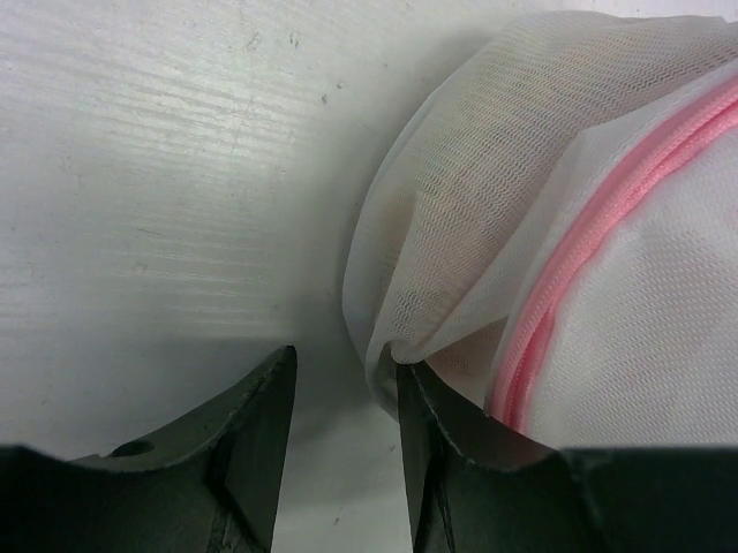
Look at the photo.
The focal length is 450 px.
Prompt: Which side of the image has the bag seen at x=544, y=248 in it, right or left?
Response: right

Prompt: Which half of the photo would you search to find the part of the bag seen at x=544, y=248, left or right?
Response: right

